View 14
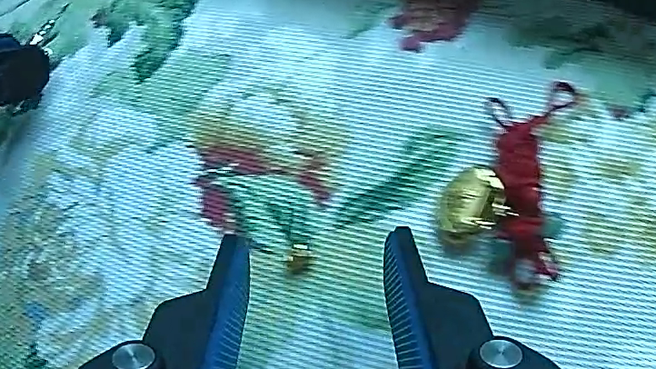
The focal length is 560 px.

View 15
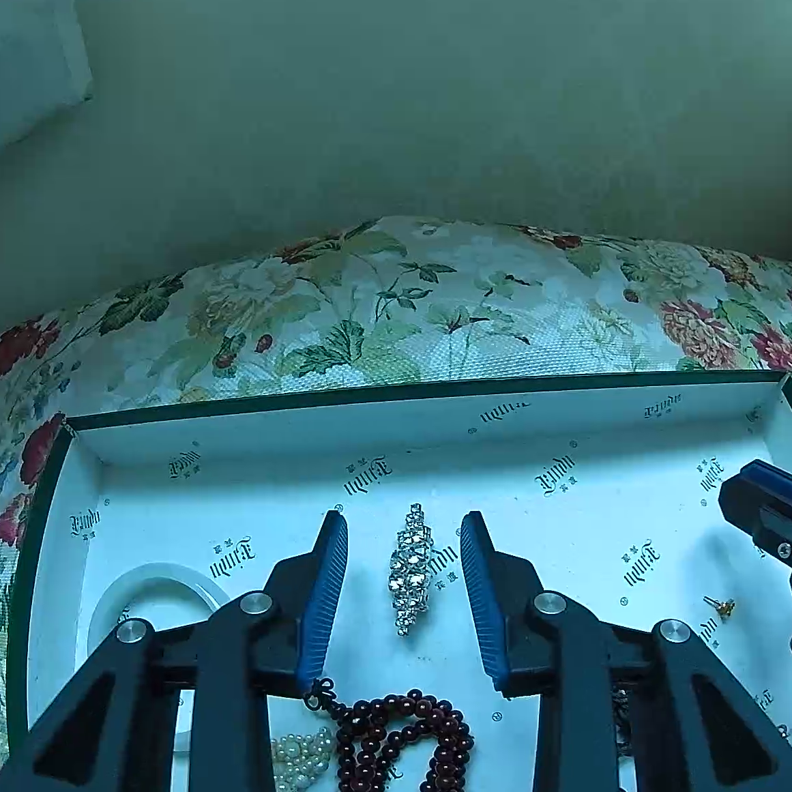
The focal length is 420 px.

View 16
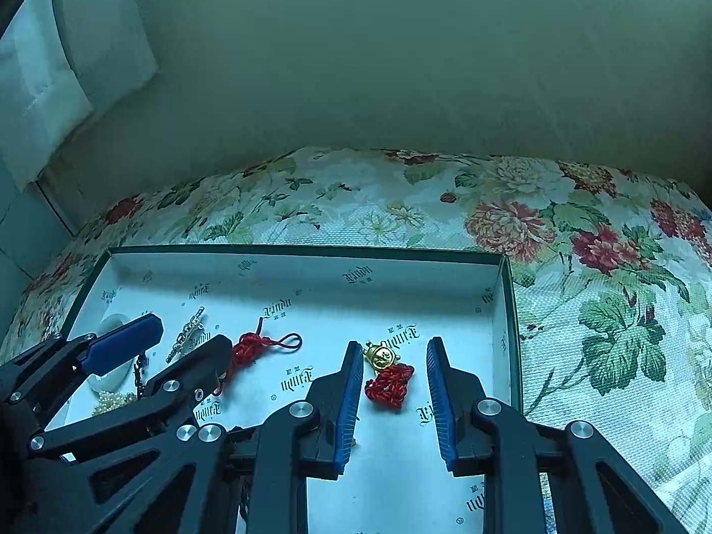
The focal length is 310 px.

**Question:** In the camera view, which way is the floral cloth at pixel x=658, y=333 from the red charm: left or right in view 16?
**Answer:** right

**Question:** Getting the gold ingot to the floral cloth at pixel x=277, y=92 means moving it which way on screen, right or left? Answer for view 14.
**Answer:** left

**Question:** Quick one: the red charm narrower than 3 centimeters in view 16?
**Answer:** yes

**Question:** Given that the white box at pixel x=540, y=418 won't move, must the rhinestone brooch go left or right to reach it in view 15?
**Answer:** right

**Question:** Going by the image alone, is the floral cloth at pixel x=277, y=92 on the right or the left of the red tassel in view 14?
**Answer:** left

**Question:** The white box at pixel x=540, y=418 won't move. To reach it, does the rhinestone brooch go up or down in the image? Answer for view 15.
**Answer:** up

